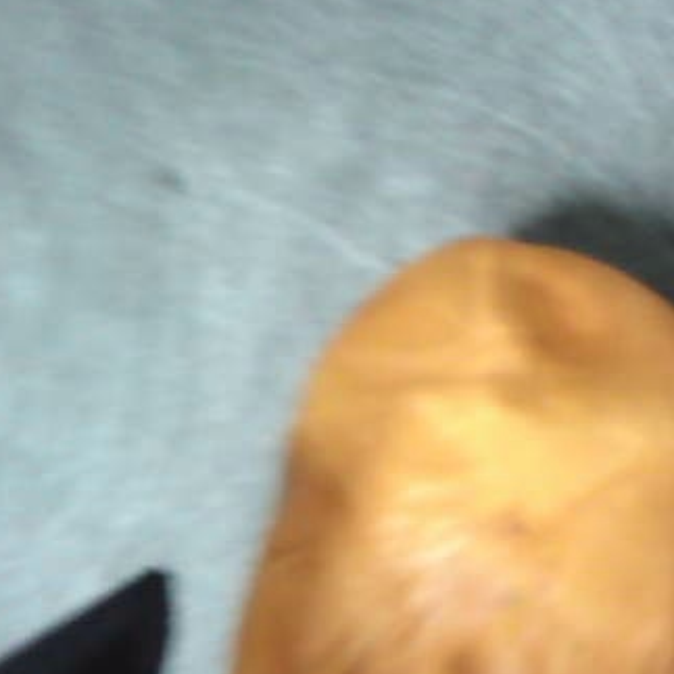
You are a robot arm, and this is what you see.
State the lateral offset of the orange-brown potato @ x=495, y=562 with respect to the gripper tips. I need it in meters. Just the number. Positive means right. 0.002
